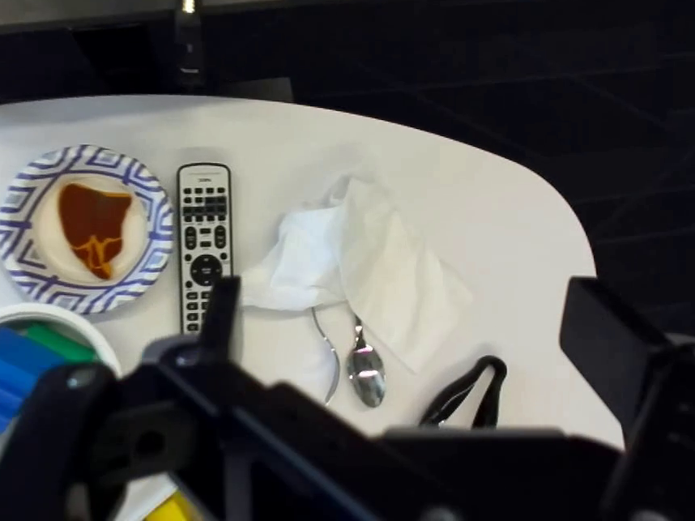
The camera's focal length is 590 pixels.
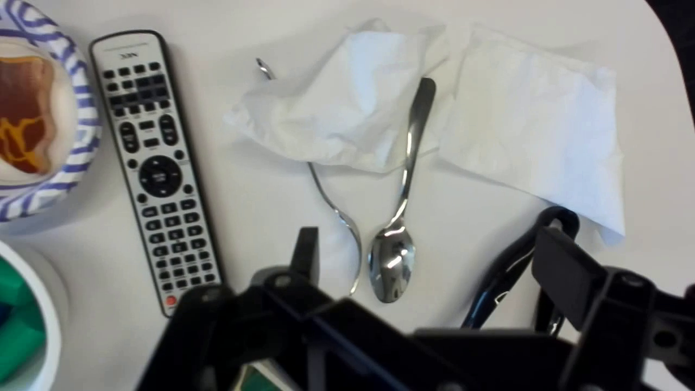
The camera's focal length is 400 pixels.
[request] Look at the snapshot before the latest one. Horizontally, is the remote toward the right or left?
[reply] Left
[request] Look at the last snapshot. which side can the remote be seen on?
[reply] Left
